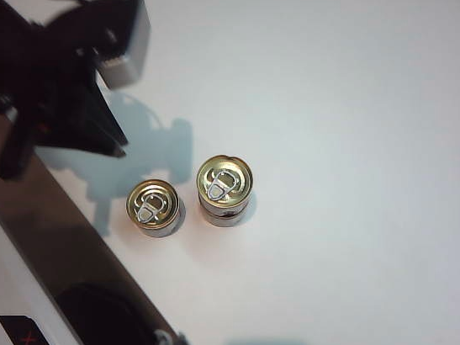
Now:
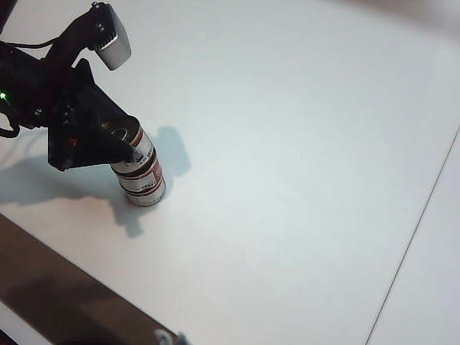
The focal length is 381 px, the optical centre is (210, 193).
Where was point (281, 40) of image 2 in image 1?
[425, 56]
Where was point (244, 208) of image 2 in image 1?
[329, 261]
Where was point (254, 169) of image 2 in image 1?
[352, 215]
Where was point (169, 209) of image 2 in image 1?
[242, 236]
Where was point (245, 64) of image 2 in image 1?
[374, 75]
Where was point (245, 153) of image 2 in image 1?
[347, 192]
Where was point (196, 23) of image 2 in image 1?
[326, 5]
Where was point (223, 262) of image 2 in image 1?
[290, 320]
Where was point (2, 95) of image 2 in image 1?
moved
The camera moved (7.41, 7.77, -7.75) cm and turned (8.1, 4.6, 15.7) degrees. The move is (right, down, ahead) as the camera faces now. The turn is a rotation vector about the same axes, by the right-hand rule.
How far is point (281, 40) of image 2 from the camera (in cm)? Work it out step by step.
Match in image 1: (425, 56)
Lens distortion: small
Corrected for the turn = (425, 56) rotated by (-8.1, -4.6, -15.7) degrees = (344, 73)
Disparity in x = 344 − 281 = 63 px
Pixels from centre = 344 − 210 = 134 px
Depth = (focal length × move right − pixels from centre × move ahead) / disparity = (381 × 7.41 − 134 × (-7.75)) / 63 = (2823.21 − (-1038.5)) / 63 = 3861.71 / 63 = 61.3 cm
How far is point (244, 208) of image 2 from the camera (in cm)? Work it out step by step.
Match in image 1: (329, 261)
Lens distortion: small
Corrected for the turn = (329, 261) rotated by (-8.1, -4.6, -15.7) degrees = (321, 284)
Disparity in x = 321 − 244 = 77 px
Pixels from centre = 321 − 210 = 111 px
Depth = (focal length × move right − pixels from centre × move ahead) / disparity = (381 × 7.41 − 111 × (-7.75)) / 77 = (2823.21 − (-860.25)) / 77 = 3683.46 / 77 = 47.8 cm
